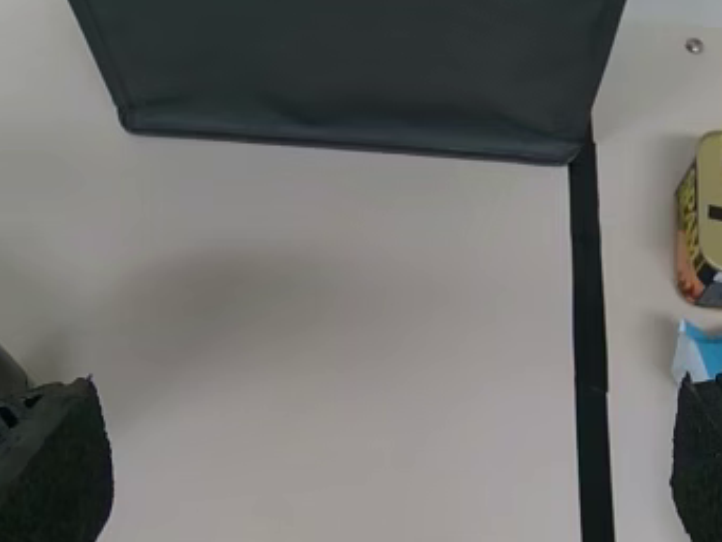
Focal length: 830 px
The point at x=317, y=370 lies at roughly 47 centimeters from the camera.
The distance separating the point at x=604, y=477 and the point at x=433, y=429 is roughly 10 centimeters.
The camera sees the point at x=252, y=119 at a depth of 54 centimeters.
Along the camera's viewing axis, the point at x=604, y=477 is 43 centimeters out.
The distance from the camera to the point at x=351, y=87 comes out to 51 centimeters.
As the crow flies, the point at x=351, y=87 to the point at x=317, y=370 is 17 centimeters.
The point at x=433, y=429 is at a depth of 45 centimeters.
